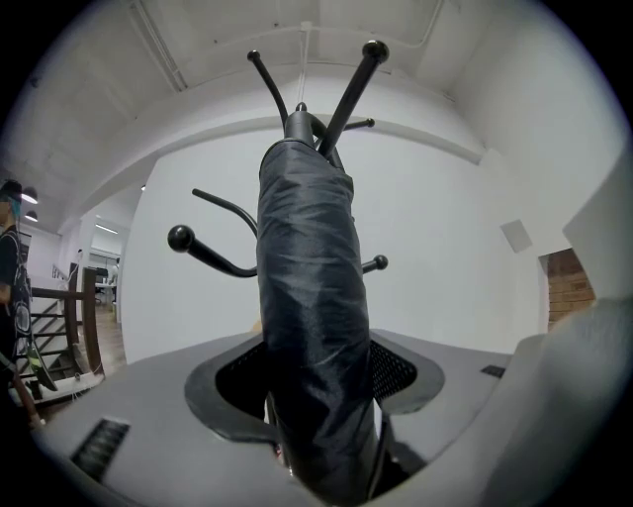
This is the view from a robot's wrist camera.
[INFO] range delta the spot at (x=244, y=176) minus the spot at (x=330, y=351): 0.56 m.
[INFO] farthest of the spot at (x=347, y=252) and the spot at (x=188, y=273): The spot at (x=188, y=273).
[INFO] distance camera to the spot at (x=415, y=131): 0.65 m.
[INFO] depth reading for the spot at (x=449, y=305): 0.50 m.
